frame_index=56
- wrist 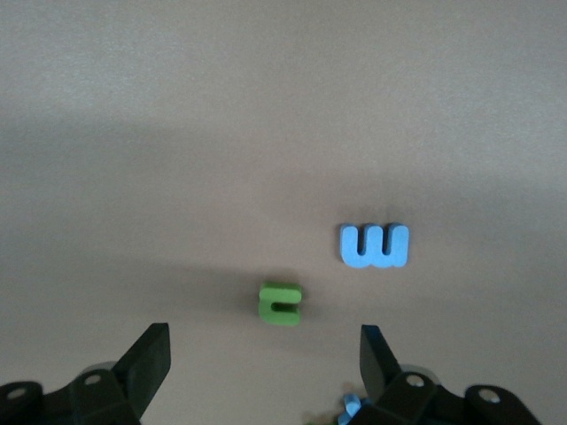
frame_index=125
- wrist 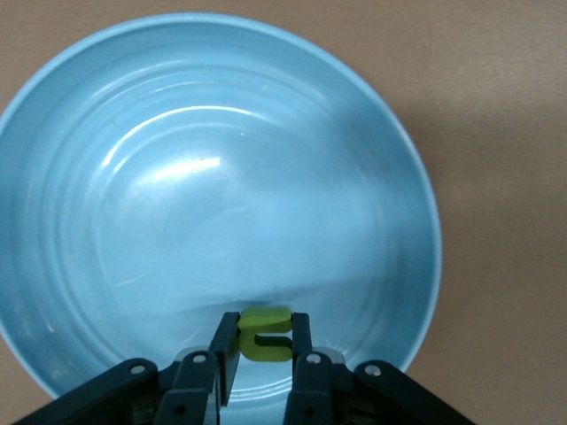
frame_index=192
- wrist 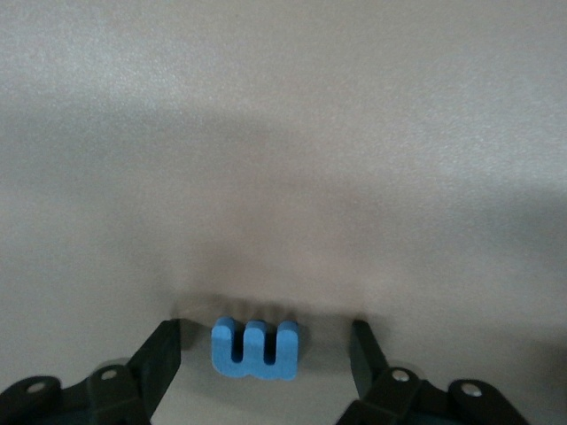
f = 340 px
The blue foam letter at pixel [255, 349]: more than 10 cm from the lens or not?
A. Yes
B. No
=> A
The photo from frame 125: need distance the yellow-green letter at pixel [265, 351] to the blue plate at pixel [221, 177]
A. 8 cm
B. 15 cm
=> A
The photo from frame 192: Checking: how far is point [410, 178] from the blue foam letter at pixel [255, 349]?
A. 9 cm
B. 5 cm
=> A
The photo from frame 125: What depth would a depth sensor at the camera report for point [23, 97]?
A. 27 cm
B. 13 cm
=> B
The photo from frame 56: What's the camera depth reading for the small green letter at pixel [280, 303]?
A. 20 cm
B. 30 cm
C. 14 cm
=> A
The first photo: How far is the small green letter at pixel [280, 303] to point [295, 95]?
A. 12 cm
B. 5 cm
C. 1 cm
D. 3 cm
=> A
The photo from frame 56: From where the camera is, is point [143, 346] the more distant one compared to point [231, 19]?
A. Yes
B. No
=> B
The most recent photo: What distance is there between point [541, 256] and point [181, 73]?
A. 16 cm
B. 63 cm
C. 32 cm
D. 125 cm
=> A
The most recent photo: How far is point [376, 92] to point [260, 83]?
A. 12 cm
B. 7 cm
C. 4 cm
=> C
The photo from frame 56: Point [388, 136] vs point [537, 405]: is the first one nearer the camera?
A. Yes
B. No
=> A
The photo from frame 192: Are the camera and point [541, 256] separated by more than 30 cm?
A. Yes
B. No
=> B
